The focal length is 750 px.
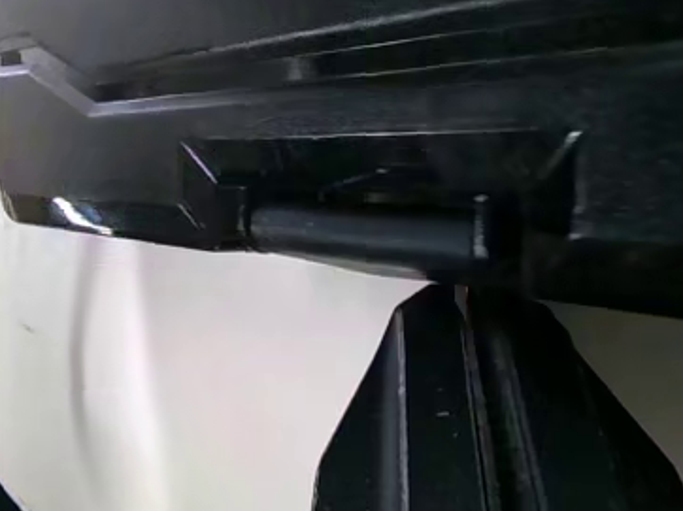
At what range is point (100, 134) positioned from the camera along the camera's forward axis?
0.338ft

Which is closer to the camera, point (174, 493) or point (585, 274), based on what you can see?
point (585, 274)

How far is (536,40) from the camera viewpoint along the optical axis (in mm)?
60

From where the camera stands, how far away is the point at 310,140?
0.076 m

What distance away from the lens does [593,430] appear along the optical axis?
0.066m

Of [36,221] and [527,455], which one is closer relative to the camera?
[527,455]

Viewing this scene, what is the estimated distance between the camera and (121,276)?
16.1 centimetres

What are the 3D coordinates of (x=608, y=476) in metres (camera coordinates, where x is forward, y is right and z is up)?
(0.062, 0.022, -0.018)

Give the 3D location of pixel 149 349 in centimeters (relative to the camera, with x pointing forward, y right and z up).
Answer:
(15.5, -3.9, -1.9)

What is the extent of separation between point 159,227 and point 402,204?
0.036 m

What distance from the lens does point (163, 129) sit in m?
0.093

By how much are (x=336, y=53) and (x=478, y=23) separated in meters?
0.016

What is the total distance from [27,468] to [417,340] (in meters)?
0.161

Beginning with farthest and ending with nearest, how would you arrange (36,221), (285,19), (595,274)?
(36,221) > (285,19) > (595,274)

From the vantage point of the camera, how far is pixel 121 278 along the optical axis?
162 mm

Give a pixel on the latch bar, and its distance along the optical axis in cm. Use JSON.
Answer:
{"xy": [366, 230], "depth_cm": 7.1}

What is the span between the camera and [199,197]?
8.7cm
